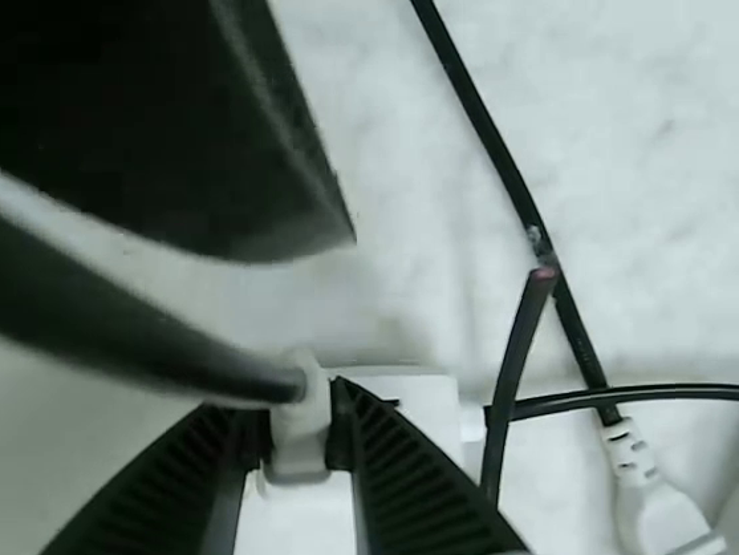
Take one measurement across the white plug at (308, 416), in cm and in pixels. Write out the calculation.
Actual size ≈ 1.3 cm
Opposite edges: (269, 416), (331, 417)
Size in the image = √((331 − 269)² + (417 − 416)²) = 62 px
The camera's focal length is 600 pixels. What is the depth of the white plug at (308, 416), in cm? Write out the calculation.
Depth = focal length × actual size ÷ size in the image = 600 × 1.3 ÷ 62 = 12.6 cm
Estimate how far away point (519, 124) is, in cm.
13.3
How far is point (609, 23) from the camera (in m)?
0.132
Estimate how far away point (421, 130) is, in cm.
13.1
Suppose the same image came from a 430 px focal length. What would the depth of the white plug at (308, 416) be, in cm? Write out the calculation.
Depth = focal length × actual size ÷ size in the image = 430 × 1.3 ÷ 62 = 9.0 cm
